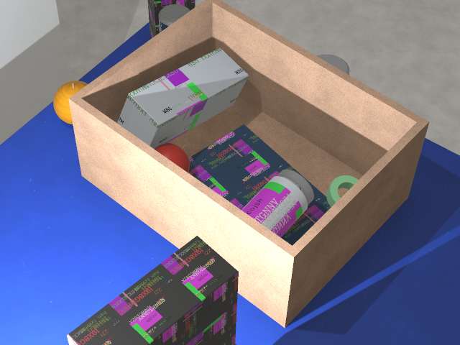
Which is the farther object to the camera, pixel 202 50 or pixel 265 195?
pixel 202 50

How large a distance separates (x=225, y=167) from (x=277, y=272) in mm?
268

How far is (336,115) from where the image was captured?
1.342 meters

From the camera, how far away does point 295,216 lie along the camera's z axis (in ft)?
4.085

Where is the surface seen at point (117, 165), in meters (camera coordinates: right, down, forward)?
(-0.159, -0.010, 1.269)

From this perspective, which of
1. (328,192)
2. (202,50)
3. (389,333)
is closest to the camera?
(389,333)

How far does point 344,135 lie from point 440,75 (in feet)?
3.833

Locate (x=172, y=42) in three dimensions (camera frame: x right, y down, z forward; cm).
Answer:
(-8.7, -19.7, 135.3)

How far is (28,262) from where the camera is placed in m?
1.275

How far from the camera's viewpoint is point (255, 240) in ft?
3.689

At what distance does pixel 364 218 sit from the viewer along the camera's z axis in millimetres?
1237

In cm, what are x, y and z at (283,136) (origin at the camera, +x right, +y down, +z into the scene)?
(8.6, -5.7, 143.3)

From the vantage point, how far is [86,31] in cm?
252.2

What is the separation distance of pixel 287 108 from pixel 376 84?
1.049 meters

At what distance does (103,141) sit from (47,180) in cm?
16.6

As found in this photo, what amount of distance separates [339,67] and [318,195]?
0.658 feet

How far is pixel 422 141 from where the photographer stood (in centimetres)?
125.8

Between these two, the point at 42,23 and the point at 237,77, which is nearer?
the point at 237,77

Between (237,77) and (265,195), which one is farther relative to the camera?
(237,77)

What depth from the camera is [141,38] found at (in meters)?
1.578

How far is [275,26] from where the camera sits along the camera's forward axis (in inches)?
100.35

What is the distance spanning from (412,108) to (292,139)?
1.007m

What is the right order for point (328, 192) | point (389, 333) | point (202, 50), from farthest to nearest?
1. point (202, 50)
2. point (328, 192)
3. point (389, 333)
